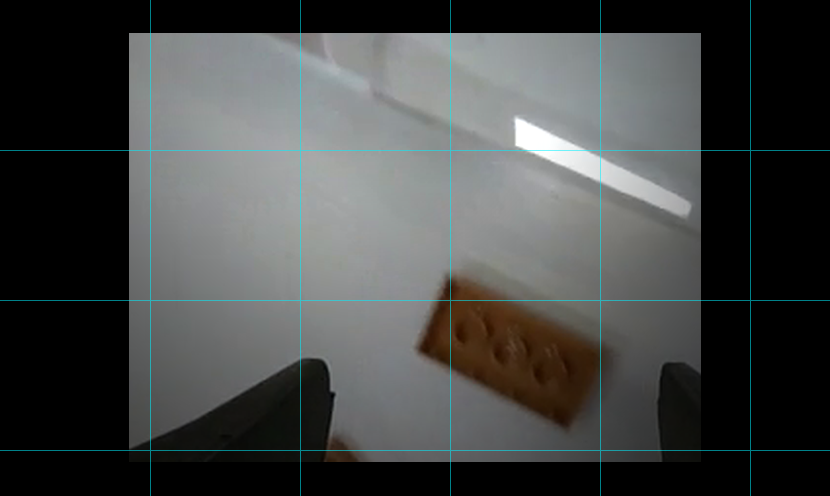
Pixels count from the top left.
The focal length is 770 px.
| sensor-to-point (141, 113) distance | 0.34 m |
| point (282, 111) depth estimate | 0.32 m |
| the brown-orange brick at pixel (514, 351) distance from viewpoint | 0.27 m |
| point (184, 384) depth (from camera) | 0.34 m |
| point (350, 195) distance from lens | 0.30 m |
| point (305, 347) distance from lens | 0.31 m |
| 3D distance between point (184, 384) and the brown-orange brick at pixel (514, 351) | 0.15 m |
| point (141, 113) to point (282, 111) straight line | 0.07 m |
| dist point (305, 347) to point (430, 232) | 0.07 m |
